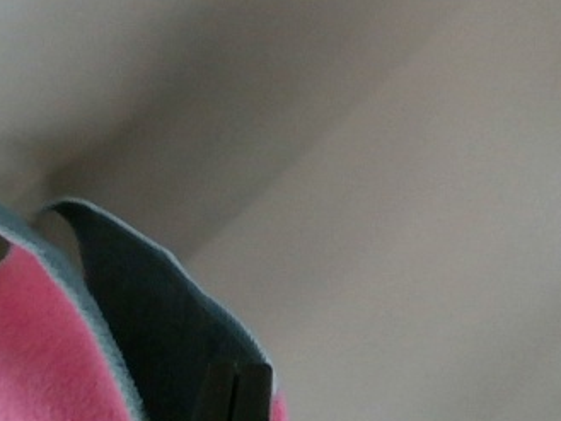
Camera-to-point [113, 0] range in inches? Leave out the unit.
=> 15.1
am i right that point [415, 360] is further from camera than point [357, 120]
(Y/N)
=> Y.
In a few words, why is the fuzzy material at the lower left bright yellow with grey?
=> It's pink with grey, not yellow.
distance camera the magenta-red cloth at [2, 358]
Answer in inches. Leave out the unit.
=> 11.0
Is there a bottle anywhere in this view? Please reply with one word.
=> No
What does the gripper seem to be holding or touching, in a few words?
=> Soft pink and grey fabric
Could you estimate how far point [369, 87] is from the camera in inches? Leave out the unit.
=> 18.9
